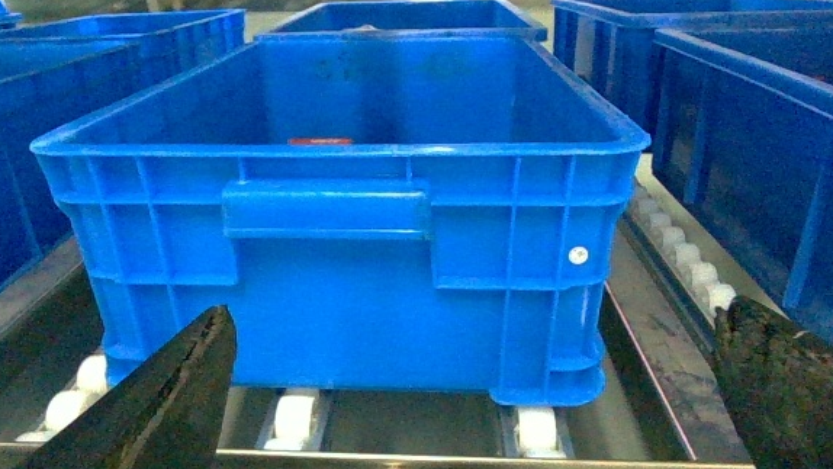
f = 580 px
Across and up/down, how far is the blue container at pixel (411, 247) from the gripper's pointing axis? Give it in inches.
left by 0.1 in, down by 3.6 in
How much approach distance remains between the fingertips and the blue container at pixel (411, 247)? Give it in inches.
7.0 in
